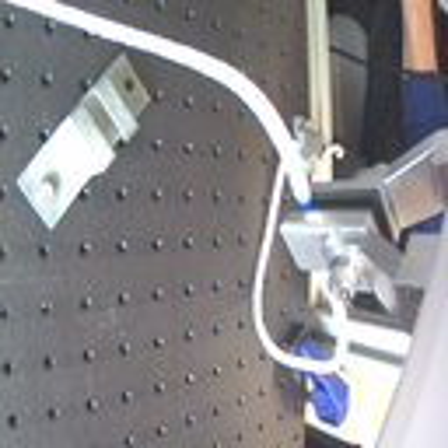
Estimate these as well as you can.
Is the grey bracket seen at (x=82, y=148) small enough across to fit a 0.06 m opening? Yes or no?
Yes

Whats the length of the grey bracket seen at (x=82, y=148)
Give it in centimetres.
9.1

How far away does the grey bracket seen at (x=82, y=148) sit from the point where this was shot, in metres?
0.193

